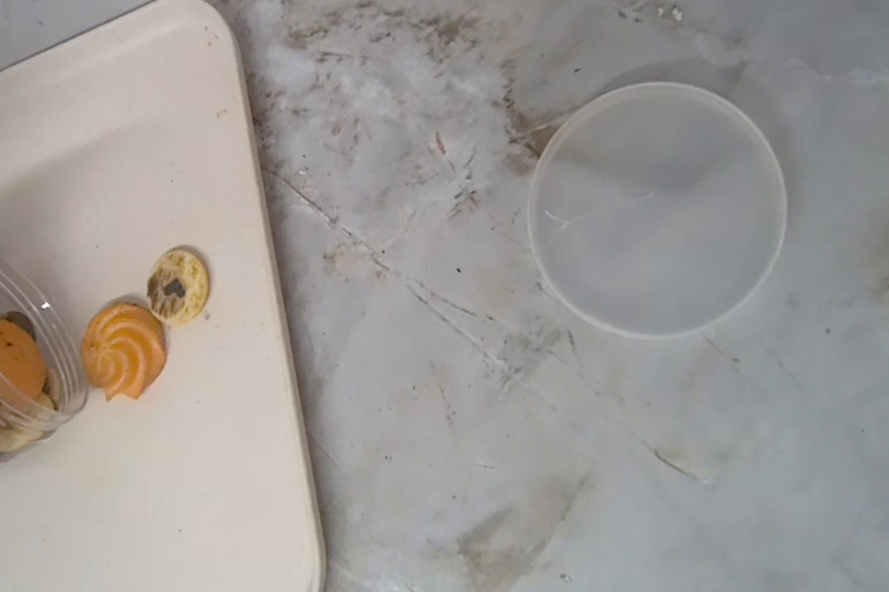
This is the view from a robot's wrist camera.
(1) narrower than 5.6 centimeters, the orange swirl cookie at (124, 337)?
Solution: yes
